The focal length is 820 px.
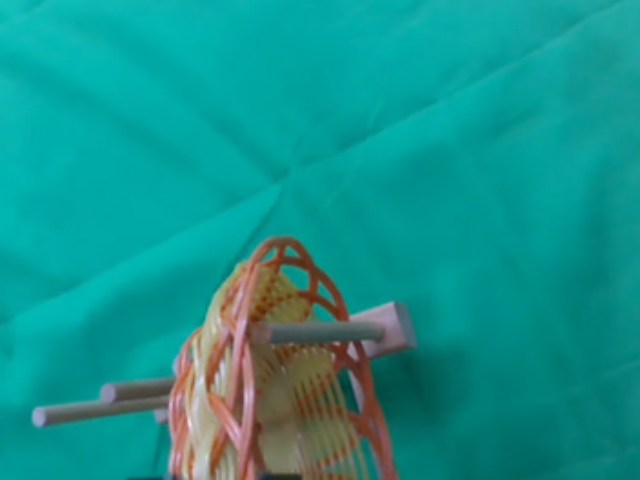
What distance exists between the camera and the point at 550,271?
0.39 metres

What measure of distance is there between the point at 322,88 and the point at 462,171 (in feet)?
0.29

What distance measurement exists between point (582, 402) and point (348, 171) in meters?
0.16

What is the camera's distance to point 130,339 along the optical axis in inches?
18.19

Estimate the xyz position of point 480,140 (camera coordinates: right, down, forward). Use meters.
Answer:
(0.077, -0.047, 0.409)

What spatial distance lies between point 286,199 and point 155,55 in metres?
0.12

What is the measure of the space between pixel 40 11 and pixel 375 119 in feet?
0.77

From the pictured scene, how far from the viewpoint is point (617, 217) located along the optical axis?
0.39 metres

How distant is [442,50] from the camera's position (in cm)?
42.0

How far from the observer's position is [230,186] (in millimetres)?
451

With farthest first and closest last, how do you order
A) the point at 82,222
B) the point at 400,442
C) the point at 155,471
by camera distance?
the point at 82,222 → the point at 155,471 → the point at 400,442

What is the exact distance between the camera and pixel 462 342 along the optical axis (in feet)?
1.32

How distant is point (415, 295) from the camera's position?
41.1 centimetres

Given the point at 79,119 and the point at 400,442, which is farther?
the point at 79,119

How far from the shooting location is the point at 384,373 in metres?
0.41

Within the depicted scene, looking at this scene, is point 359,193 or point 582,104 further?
point 359,193

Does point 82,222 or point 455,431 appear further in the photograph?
point 82,222

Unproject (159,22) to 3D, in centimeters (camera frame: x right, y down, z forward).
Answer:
(-9.4, -12.7, 47.7)

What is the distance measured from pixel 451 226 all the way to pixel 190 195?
14.7cm

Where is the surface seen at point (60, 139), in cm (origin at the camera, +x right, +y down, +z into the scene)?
(-15.9, -6.2, 49.2)

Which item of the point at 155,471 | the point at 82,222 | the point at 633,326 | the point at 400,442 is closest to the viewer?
the point at 633,326

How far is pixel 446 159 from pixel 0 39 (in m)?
0.30

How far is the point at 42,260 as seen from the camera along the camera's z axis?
488 millimetres
